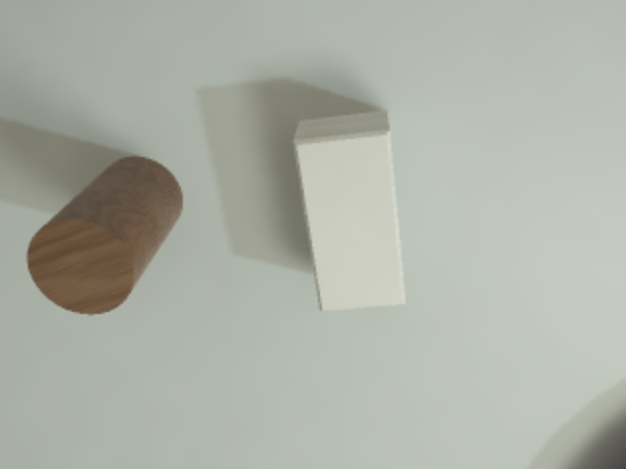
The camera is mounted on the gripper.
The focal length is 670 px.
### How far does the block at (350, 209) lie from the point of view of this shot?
21.8 cm

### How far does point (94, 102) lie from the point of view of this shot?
24.0 cm

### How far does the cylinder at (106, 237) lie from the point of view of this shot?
19.3 cm

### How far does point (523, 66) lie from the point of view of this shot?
22.5 cm

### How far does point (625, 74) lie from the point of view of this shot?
22.3 cm

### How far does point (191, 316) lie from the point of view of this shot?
27.2 cm

